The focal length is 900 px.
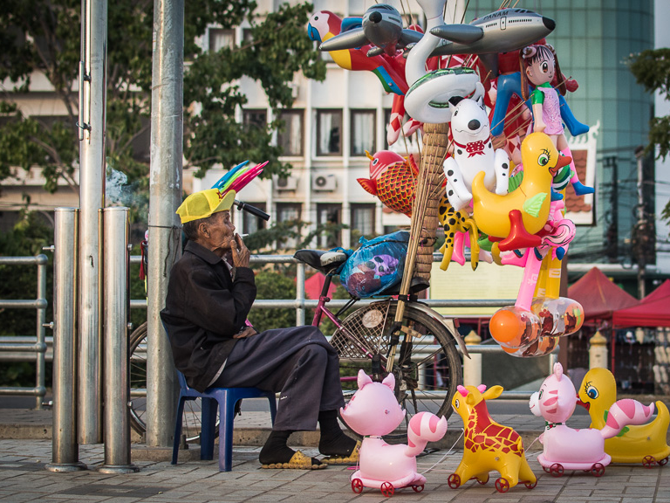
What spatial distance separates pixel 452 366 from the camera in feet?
17.7

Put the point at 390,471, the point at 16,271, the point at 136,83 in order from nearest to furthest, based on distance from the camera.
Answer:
the point at 390,471, the point at 16,271, the point at 136,83

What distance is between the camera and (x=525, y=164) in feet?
14.9

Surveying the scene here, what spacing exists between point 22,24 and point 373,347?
42.6 feet

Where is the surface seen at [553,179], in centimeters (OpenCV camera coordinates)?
(115, -38, 472)

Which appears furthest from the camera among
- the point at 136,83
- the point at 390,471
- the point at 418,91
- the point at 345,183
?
the point at 345,183

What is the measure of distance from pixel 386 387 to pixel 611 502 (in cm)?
113

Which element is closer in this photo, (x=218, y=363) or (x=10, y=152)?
(x=218, y=363)

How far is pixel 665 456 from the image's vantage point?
4670mm

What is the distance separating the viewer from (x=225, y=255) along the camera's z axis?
5.12m

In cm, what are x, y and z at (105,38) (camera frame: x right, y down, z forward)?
(-132, -123, 520)

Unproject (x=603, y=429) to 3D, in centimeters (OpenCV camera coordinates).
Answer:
(136, 90, 455)

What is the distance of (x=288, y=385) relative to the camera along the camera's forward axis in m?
4.77

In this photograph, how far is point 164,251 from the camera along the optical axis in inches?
213

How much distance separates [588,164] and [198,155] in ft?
43.0

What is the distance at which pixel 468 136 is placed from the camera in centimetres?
467

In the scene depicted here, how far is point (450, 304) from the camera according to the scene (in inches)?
258

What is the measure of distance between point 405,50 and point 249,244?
53.0 feet

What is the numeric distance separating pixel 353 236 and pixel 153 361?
22.7 m

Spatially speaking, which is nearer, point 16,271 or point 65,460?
point 65,460

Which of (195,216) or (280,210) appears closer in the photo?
(195,216)

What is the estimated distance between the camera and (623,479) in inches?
171

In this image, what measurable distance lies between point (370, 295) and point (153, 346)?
4.39 feet
